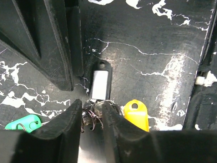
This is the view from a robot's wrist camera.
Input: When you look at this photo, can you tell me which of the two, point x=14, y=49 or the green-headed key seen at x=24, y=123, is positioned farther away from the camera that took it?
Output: The green-headed key seen at x=24, y=123
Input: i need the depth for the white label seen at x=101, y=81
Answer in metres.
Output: Approx. 0.161 metres
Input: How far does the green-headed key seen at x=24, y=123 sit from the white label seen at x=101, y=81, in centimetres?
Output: Approx. 9.9 centimetres
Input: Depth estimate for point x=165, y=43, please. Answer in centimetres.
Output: Approx. 16.1 centimetres
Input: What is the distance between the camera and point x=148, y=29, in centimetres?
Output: Approx. 16.6 centimetres
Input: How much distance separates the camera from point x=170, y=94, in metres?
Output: Approx. 0.152 metres
